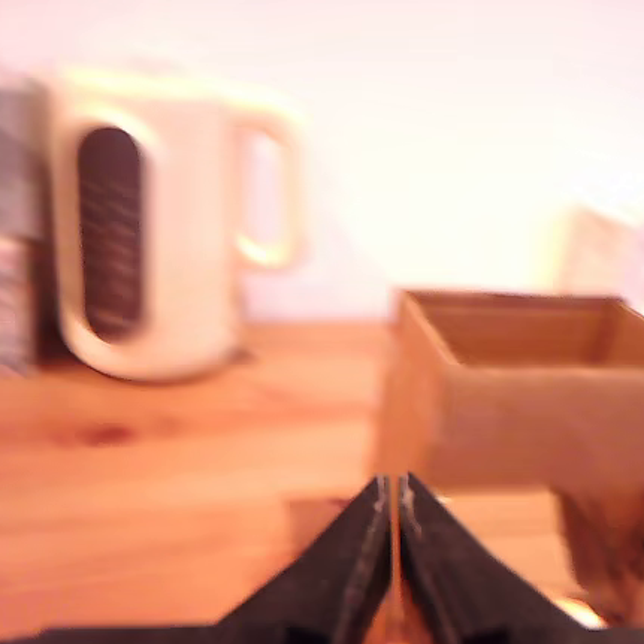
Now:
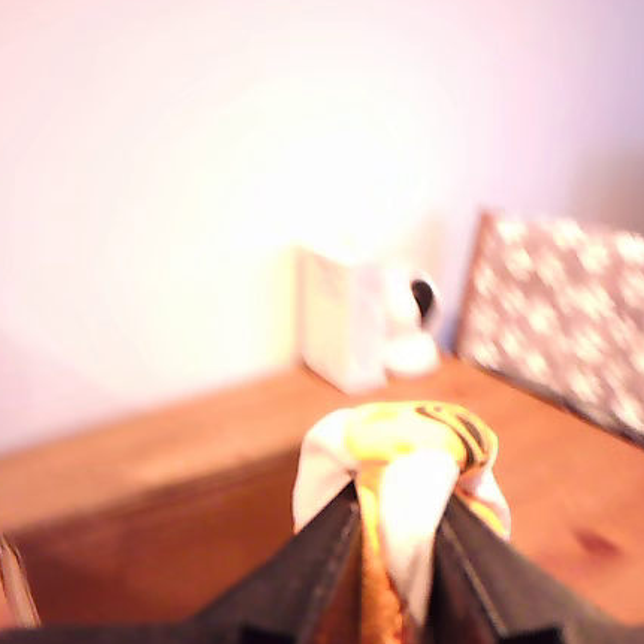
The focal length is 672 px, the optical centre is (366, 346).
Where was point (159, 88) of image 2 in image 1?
out of view
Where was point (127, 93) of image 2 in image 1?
out of view
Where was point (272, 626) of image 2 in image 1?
on the gripper
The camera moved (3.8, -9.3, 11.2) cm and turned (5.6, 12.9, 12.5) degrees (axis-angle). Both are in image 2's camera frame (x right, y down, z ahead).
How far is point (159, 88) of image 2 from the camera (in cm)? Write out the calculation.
Match in image 1: out of view, so can't triangulate
Estimated depth ≈ 57.9 cm
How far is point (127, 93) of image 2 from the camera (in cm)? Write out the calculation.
Match in image 1: out of view, so can't triangulate
Estimated depth ≈ 56.6 cm
